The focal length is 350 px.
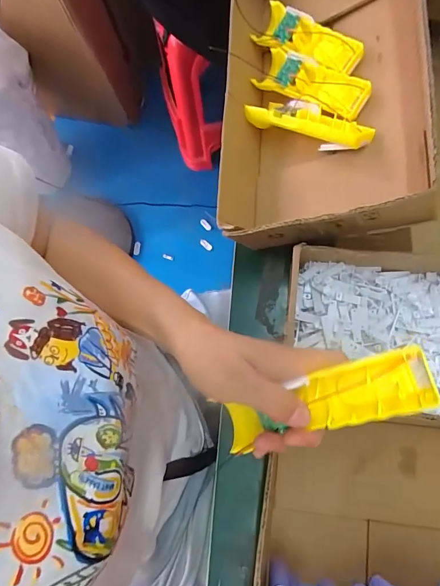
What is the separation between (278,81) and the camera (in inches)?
18.53

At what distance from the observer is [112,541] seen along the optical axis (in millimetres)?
234

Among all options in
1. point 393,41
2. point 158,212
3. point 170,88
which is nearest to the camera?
point 393,41

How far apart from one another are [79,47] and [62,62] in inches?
6.21

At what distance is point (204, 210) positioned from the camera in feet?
4.22

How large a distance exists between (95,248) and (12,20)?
1297 millimetres

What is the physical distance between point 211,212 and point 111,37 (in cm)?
65.6

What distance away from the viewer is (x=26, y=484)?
0.679 feet

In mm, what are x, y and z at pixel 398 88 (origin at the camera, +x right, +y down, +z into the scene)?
(206, -229, 389)

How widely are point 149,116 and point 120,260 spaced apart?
1.36 metres

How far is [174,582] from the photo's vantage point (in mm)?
477

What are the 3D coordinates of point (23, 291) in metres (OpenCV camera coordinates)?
(-0.116, 0.001, 0.229)

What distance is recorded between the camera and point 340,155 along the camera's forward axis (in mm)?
407

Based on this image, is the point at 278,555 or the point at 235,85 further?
the point at 235,85

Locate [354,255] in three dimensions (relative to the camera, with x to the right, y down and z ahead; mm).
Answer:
(145, -37, 358)

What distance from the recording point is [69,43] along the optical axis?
1161 millimetres

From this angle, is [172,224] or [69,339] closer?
[69,339]

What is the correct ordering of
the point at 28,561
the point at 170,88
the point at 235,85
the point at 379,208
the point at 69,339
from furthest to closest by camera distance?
the point at 170,88, the point at 235,85, the point at 379,208, the point at 69,339, the point at 28,561

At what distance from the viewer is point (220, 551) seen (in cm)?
34.6

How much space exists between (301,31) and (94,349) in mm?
471

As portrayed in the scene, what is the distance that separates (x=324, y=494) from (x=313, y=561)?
6.3 cm

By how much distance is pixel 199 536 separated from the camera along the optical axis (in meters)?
0.49
